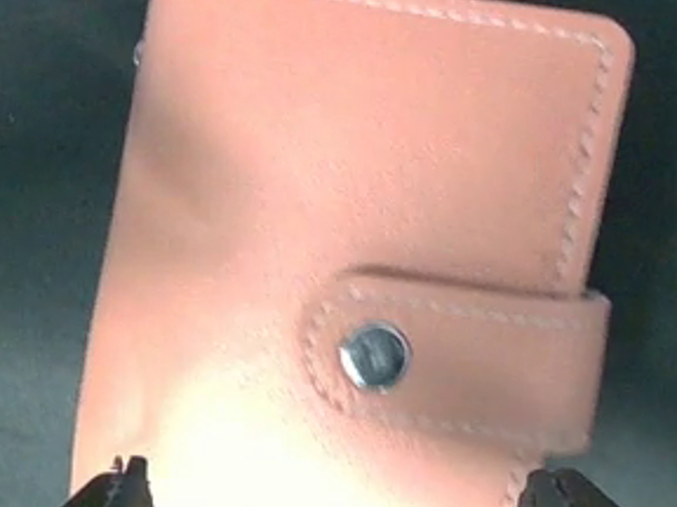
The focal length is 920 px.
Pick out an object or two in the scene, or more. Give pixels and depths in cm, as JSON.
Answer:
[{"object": "card holder", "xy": [367, 224], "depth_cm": 13.5}]

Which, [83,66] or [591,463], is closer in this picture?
[591,463]

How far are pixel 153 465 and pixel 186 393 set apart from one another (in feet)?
0.045

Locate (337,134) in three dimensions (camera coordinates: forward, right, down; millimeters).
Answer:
(135, 0, -18)

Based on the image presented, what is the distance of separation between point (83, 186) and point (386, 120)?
0.068 m

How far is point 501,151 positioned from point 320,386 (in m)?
0.043

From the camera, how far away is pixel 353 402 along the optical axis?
13.6cm

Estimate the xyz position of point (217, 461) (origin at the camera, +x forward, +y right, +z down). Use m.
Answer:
(0.143, -0.019, 0.032)

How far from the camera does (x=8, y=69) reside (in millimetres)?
176

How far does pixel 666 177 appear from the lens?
0.467ft

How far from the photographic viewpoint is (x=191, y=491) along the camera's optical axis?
145 millimetres

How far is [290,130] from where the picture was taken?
0.137 m

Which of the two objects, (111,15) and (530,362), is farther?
(111,15)

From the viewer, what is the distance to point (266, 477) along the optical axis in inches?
5.57

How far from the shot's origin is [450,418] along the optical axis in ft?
0.437

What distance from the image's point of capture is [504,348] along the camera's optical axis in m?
0.130

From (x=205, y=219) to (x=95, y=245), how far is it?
4.1cm
